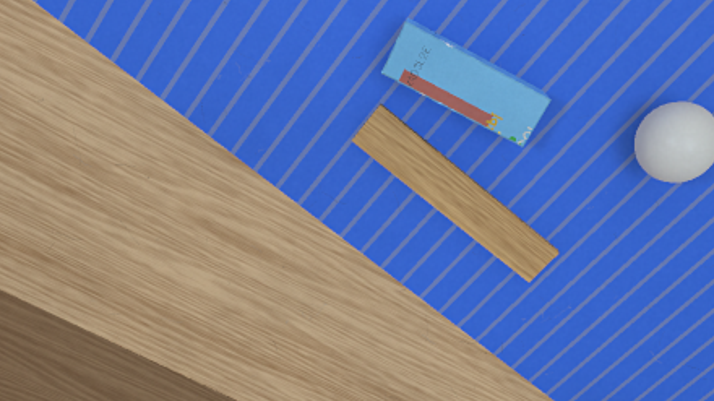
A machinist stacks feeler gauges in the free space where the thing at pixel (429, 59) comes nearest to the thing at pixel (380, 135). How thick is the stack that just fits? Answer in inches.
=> 0.7
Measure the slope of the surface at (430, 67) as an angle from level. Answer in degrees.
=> 0
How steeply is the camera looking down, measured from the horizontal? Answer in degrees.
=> 70
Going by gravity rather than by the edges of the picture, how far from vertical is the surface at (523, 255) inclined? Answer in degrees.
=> 90
